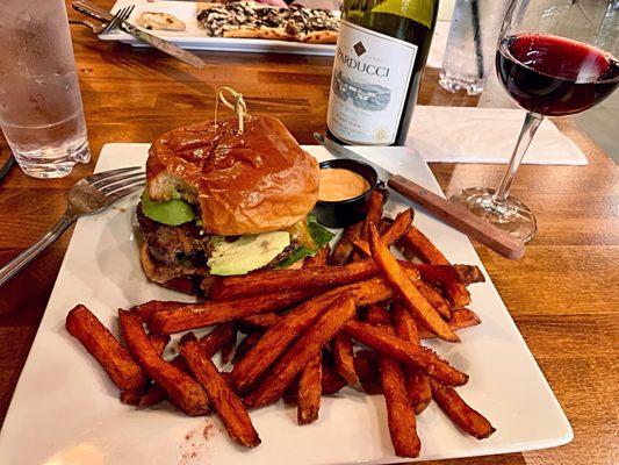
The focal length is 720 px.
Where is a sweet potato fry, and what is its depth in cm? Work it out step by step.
Pixel: (328, 278)
Edges: (211, 290), (476, 269)
Size in pixels = sqrt((476 - 211)^2 + (290 - 269)^2) = 266 px
Physical size ≈ 13.8 cm
Distance = focal length * physical size / size in pixels = 720 * 13.8 / 266 = 37.4 cm
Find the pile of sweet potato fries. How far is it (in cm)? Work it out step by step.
Pixel: (307, 335)
Edges: (98, 359), (477, 317)
Size in pixels = sqrt((477 - 98)^2 + (359 - 317)^2) = 381 px
Physical size ≈ 18.9 cm
Distance = focal length * physical size / size in pixels = 720 * 18.9 / 381 = 35.7 cm
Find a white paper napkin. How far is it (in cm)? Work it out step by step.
Pixel: (486, 136)
Edges: (411, 127), (585, 157)
Size in pixels = sqrt((585 - 411)^2 + (157 - 127)^2) = 177 px
Physical size ≈ 14.4 cm
Distance = focal length * physical size / size in pixels = 720 * 14.4 / 177 = 58.6 cm
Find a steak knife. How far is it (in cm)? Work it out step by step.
Pixel: (437, 205)
Edges: (314, 135), (523, 254)
Size in pixels = sqrt((523 - 314)^2 + (254 - 135)^2) = 241 px
Physical size ≈ 14.7 cm
Distance = focal length * physical size / size in pixels = 720 * 14.7 / 241 = 43.9 cm
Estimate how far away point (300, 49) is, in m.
0.70
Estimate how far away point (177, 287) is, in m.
0.40
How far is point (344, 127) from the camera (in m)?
0.53
